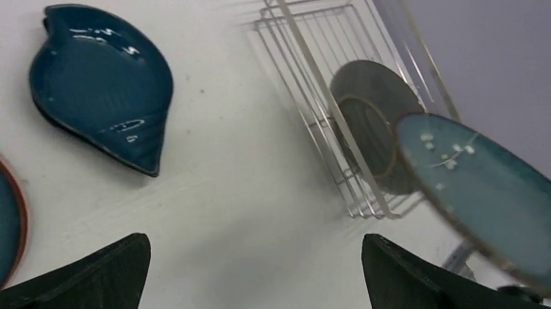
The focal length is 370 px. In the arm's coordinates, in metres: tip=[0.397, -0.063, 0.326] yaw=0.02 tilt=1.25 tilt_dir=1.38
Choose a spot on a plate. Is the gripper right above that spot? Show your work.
Plate: at (101, 82)
Where the gripper would land: (112, 289)
Offset right in the image ≈ -0.045 m
Offset up in the image ≈ 0.231 m
Image right, in the arm's axes = (cos(yaw), sin(yaw)) = (cos(0.02), sin(0.02)) = (1.000, 0.020)
Image up, in the arm's axes = (-sin(yaw), cos(yaw)) = (-0.020, 1.000)
Move = offset right × image right + offset up × image up = -0.045 × (1.000, 0.020) + 0.231 × (-0.020, 1.000) = (-0.050, 0.230) m
New position = tip + move = (0.397, -0.063) + (-0.050, 0.230) = (0.347, 0.167) m
Length of the move = √((-0.050)² + 0.230²) = 0.235 m
Lined up (within 0.02 m)? 0.235 ≥ 0.02, so no
